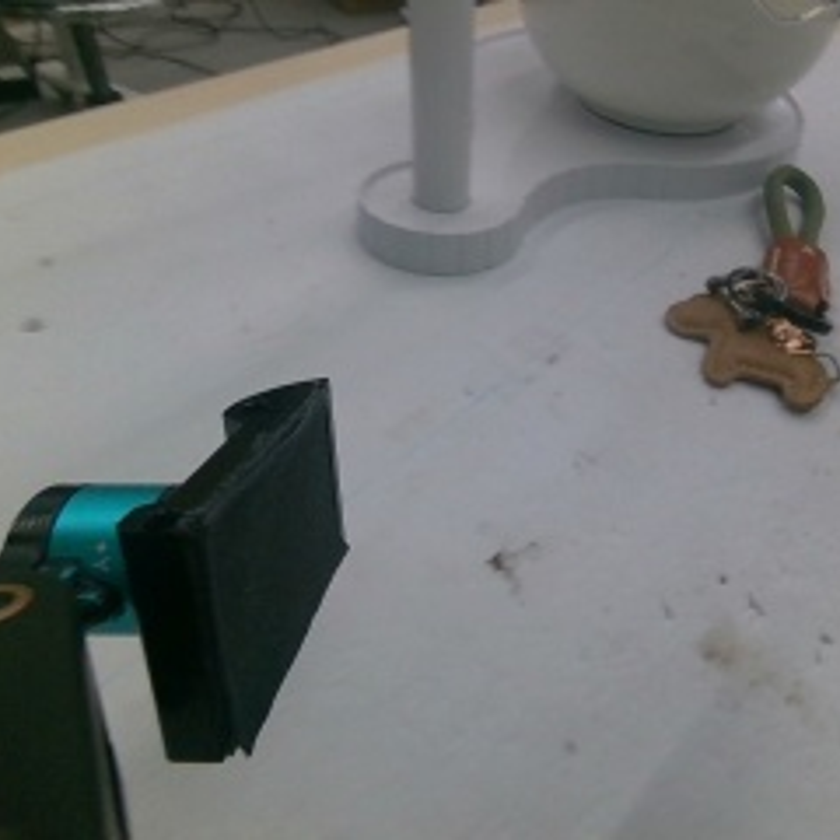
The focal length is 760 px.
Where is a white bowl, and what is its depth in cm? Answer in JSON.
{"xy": [677, 64], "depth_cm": 28.2}
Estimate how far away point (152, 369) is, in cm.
20.7
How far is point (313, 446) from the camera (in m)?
0.093
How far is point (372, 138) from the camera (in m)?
0.324
